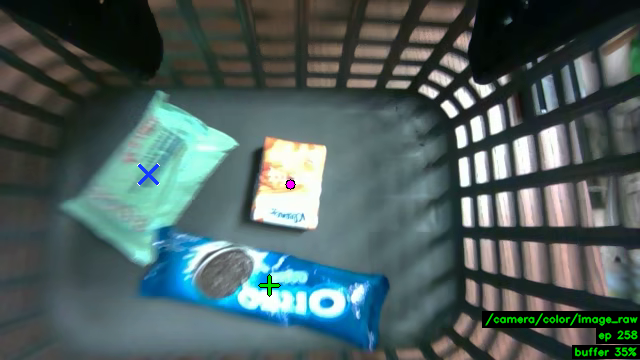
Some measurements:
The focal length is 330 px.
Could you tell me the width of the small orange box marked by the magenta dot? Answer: Close to 5cm.
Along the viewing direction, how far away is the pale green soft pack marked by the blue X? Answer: Maybe 27cm.
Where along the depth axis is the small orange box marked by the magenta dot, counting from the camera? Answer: Roughly 27cm.
